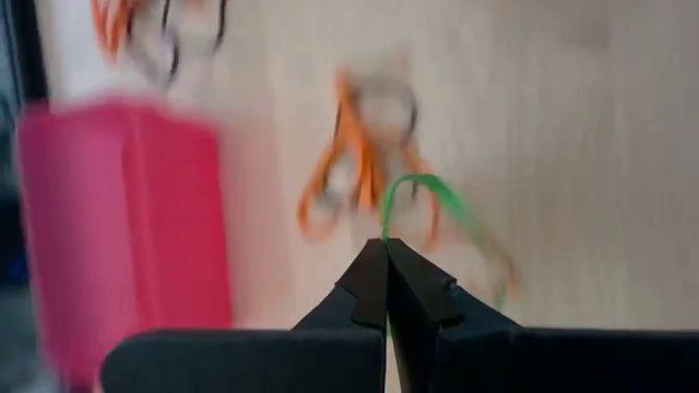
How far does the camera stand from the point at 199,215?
23.6 centimetres

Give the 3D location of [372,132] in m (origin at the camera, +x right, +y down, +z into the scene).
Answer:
(0.012, -0.040, 0.210)

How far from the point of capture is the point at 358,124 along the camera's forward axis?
0.21 metres

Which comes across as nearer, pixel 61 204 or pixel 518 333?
pixel 518 333

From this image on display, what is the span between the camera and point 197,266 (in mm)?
233

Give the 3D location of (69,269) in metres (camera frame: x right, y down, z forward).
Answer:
(-0.209, 0.051, 0.258)

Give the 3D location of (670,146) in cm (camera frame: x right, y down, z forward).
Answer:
(14.2, -2.4, 15.6)

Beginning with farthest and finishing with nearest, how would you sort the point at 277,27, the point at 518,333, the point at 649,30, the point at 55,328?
the point at 55,328, the point at 277,27, the point at 649,30, the point at 518,333

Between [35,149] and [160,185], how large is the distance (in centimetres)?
12.3

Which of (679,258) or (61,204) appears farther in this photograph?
(61,204)

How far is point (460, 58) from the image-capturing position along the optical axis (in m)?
0.19

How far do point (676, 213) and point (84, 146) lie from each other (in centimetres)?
33.7

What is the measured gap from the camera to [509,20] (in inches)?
6.99

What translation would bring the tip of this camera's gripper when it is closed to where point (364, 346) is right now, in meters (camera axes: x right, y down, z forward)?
(-0.009, -0.005, -0.075)

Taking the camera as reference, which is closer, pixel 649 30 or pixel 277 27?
pixel 649 30

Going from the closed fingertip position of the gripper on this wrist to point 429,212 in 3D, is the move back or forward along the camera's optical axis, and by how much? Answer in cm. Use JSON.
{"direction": "forward", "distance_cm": 9.2}

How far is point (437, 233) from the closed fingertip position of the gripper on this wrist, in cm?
9.9

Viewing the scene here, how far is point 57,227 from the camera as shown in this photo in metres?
0.25

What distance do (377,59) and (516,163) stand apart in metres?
0.10

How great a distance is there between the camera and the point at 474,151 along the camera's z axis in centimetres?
18.9

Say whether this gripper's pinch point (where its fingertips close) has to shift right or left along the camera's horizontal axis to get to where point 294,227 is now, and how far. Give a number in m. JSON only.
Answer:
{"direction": "left", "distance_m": 0.049}

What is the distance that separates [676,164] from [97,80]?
1.338 feet

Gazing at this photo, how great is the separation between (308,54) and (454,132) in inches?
4.15

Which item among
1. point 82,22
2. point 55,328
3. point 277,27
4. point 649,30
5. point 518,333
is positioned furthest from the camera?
point 82,22

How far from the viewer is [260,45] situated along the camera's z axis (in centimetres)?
23.8

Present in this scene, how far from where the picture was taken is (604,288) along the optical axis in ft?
0.56

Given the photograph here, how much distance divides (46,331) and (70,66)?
0.758 feet
